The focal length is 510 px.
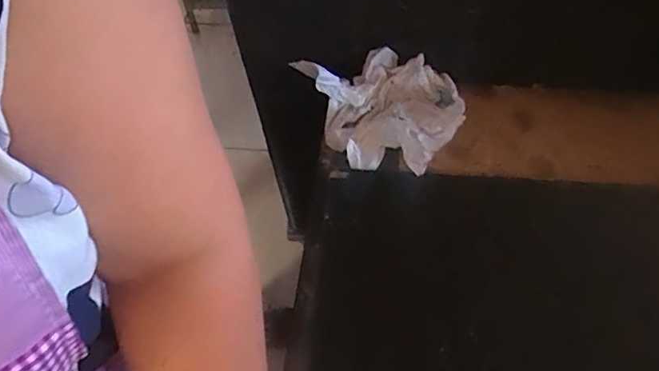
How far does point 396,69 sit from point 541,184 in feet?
0.824

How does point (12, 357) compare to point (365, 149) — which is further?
point (365, 149)

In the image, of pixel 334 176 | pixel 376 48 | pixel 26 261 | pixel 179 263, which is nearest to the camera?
pixel 26 261

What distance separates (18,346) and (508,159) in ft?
1.982

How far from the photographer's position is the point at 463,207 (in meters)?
0.648

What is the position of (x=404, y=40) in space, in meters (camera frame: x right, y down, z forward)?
(0.105, -0.205, 0.716)

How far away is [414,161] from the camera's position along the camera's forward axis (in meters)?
0.645

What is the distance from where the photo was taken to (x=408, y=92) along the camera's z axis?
716mm

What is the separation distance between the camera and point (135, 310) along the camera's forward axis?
311 mm

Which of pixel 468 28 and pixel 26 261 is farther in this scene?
pixel 468 28

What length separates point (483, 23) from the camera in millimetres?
698

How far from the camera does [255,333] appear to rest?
1.091 feet

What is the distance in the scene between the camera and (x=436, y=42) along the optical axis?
28.02 inches

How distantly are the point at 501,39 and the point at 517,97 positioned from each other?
0.086 meters

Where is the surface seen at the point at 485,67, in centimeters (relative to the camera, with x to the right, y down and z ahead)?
(23.2, -17.6, 76.1)

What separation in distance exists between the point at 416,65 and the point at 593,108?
25.5cm

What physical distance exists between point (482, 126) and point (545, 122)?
86 millimetres

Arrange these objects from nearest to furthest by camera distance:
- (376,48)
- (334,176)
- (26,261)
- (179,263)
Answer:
1. (26,261)
2. (179,263)
3. (334,176)
4. (376,48)

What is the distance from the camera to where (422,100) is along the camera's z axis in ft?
2.346

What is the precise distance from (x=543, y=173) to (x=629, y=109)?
6.97 inches

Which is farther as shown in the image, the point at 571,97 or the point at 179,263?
the point at 571,97

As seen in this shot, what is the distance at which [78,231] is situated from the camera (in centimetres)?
21.8

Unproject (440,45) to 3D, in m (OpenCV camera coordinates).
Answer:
(0.155, -0.197, 0.714)
